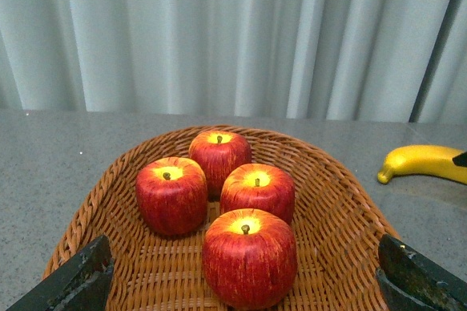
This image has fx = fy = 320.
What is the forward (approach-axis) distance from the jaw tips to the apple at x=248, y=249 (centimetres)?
8.1 centimetres

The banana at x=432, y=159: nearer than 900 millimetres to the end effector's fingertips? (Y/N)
Y

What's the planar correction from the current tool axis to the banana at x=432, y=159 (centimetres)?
Right: 29.3 centimetres, then down: 13.1 centimetres

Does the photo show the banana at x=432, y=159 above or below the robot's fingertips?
Above

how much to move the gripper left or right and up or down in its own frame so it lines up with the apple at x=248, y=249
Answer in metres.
Right: 0.017 metres, then down: 0.081 metres

